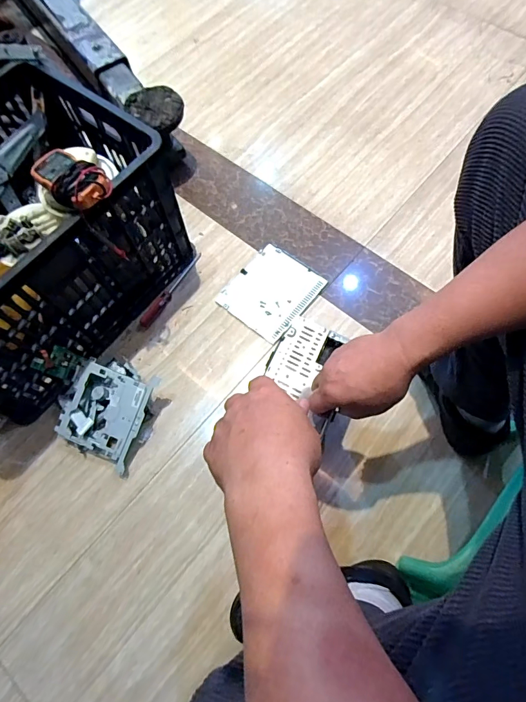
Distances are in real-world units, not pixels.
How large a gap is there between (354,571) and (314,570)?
40.7cm

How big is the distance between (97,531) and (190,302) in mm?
452

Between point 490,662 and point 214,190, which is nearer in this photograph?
point 490,662

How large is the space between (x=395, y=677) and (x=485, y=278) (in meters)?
0.295

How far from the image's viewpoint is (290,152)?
37.30 inches

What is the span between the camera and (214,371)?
0.751 meters

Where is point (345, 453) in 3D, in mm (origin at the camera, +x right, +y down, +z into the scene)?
(142, 177, 678)

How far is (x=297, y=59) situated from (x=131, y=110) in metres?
0.529

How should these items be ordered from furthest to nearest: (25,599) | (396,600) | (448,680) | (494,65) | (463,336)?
(494,65), (25,599), (396,600), (463,336), (448,680)

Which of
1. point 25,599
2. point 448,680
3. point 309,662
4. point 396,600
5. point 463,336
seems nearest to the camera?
point 309,662

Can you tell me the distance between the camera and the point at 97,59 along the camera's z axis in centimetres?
92.8

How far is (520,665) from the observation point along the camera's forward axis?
25.4cm

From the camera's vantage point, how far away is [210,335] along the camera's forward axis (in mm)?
778

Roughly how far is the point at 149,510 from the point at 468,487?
537 mm

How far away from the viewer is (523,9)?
112.4 centimetres

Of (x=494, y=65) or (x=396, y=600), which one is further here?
(x=494, y=65)

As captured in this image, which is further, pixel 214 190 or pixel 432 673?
pixel 214 190

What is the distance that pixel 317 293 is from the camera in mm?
799

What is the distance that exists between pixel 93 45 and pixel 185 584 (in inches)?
46.84

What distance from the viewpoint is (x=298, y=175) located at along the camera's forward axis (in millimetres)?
922

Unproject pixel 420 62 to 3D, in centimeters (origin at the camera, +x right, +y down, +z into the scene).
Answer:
(41.8, -76.4, 104.0)

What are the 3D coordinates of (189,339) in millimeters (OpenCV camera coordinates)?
(-147, -24, 781)

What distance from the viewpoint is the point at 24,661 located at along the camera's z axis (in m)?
0.614
